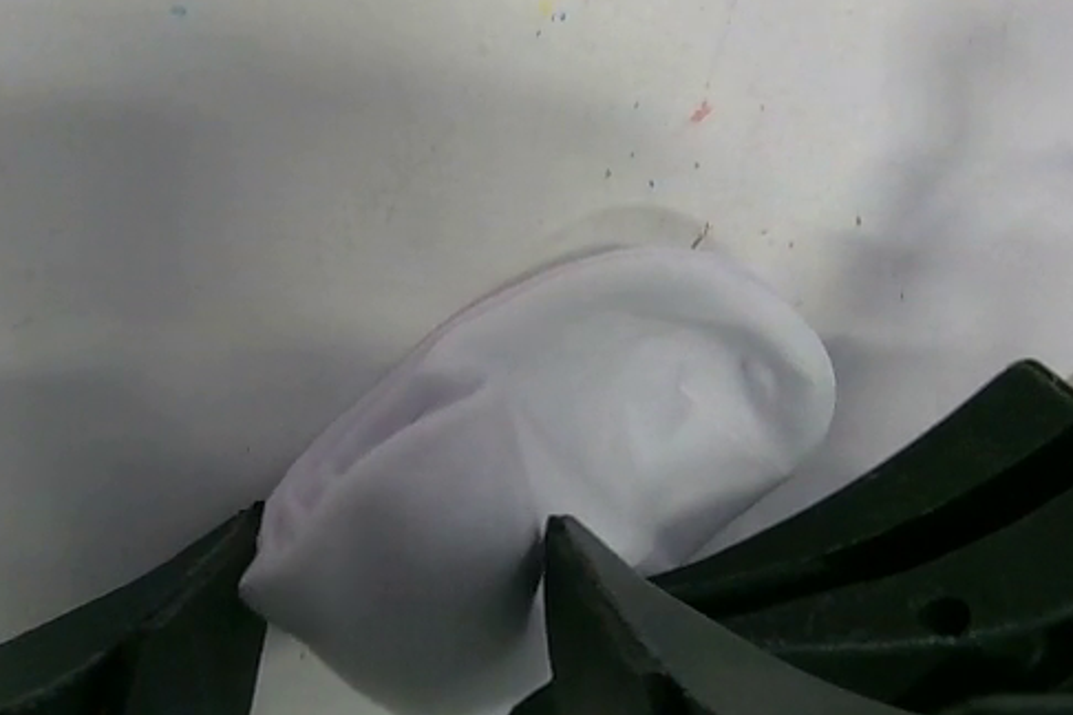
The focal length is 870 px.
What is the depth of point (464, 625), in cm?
14.8
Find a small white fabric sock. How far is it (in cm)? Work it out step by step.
Position in the image: (634, 389)
Edges: (368, 697), (707, 256)
Apparent size = √((707 - 368)² + (697 - 256)²) = 556 px
Actual size ≈ 10.7 cm
Depth = focal length · actual size / apparent size = 870 · 10.7 / 556 = 16.7 cm
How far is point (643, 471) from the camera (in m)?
0.185
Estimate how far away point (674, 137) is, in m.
0.176
